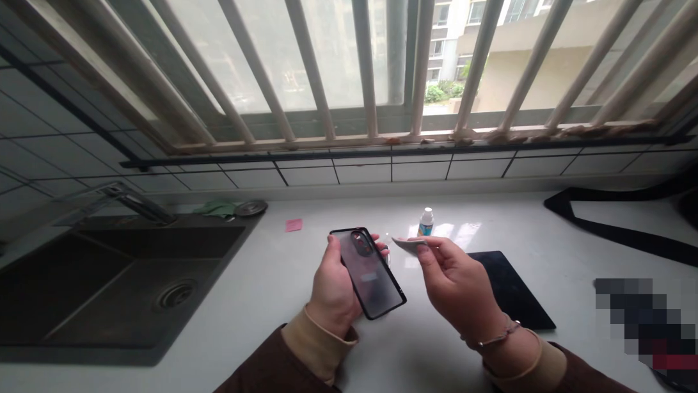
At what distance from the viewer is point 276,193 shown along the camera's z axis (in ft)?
2.090

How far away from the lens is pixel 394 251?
1.379 feet

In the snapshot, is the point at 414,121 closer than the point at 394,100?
Yes

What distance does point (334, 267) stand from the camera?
0.878 ft

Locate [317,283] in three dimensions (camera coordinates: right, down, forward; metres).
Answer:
(-0.039, 0.150, 0.267)

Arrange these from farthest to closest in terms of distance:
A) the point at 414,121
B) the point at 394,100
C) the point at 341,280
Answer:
the point at 394,100 → the point at 414,121 → the point at 341,280

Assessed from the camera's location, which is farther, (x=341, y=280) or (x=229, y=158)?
(x=229, y=158)

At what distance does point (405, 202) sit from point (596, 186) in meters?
0.515

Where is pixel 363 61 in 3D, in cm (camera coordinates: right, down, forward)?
(2.9, -32.0, 37.2)

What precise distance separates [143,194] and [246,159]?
0.387 m

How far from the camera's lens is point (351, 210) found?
63.3 cm

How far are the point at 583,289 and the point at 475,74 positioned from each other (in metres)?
0.540

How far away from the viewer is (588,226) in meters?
0.409

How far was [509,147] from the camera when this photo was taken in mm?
447

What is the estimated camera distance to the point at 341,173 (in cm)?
56.6

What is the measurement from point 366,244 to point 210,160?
1.647 feet

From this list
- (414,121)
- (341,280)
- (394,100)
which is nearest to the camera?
(341,280)

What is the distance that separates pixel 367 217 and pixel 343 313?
0.391m

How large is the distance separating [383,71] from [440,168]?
1.123ft

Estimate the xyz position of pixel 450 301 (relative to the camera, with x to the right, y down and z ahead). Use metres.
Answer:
(0.116, 0.160, 0.219)

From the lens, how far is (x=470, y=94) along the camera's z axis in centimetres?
38.7

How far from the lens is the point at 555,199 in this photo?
46.7 cm
